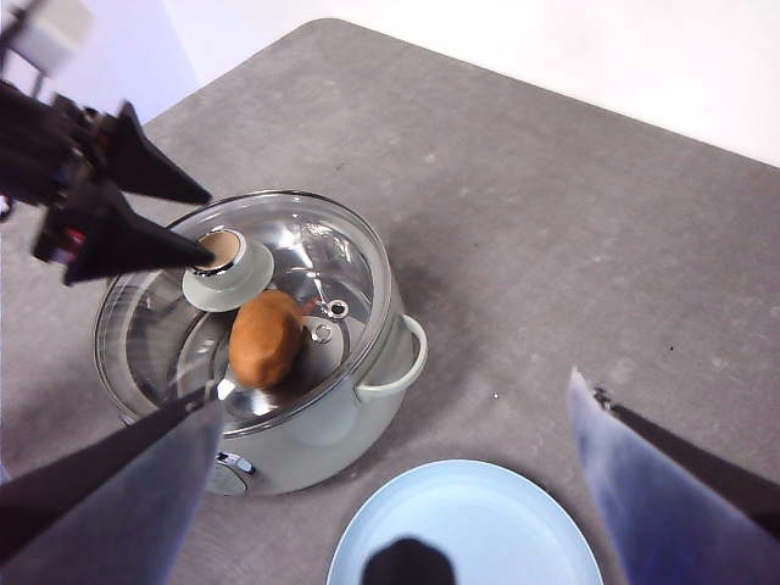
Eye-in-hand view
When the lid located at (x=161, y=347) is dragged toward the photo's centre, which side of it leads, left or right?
Right.
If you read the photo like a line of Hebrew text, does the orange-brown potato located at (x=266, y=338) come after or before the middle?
After.
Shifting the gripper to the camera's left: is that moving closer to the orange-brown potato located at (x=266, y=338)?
Yes.
